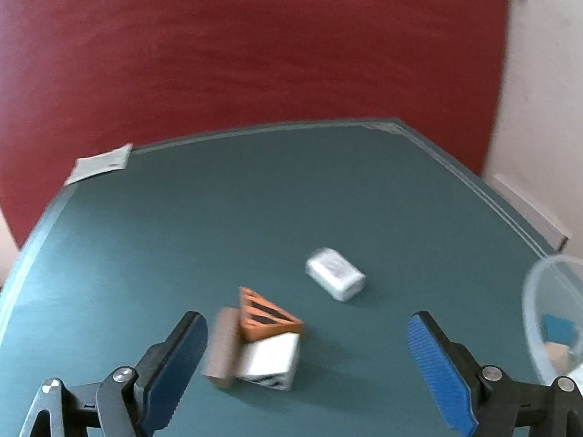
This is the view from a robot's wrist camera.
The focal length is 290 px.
> If the frame were rotated by one half-turn, where would the block at (261, 318) sit relative to the white paper slip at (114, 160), right or left?
A) right
B) left
B
> Looking at this photo, which side of the white paper slip holds the white charger cube at (340, 278), left or right?
A) right
B) left
A
> A time-of-flight sensor at the camera times light round trips. Which gives the shorter round trip: the block at (261, 318) or the white paper slip?
A) the white paper slip
B) the block
B
